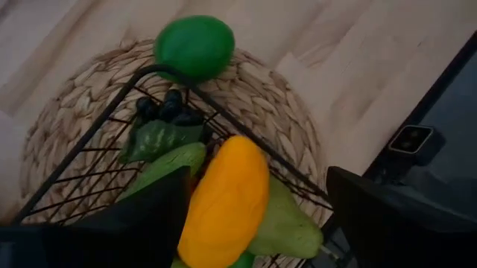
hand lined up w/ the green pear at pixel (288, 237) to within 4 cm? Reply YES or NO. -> NO
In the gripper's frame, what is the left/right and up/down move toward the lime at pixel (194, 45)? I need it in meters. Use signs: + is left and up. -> 0.055, 0.059
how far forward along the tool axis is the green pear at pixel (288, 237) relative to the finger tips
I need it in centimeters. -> 6.7
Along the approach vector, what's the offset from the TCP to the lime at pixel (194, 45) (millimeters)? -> 153
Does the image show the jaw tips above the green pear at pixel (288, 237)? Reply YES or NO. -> YES
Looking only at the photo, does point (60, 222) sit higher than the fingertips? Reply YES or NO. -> NO
